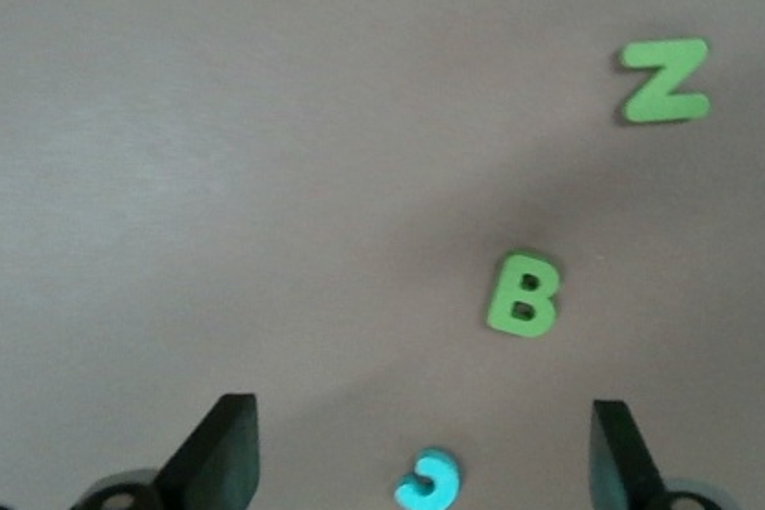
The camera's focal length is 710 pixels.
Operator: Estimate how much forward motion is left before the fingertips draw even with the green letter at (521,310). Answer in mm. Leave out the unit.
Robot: 124
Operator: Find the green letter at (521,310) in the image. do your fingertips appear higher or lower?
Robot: lower
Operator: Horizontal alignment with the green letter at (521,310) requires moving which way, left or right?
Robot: right
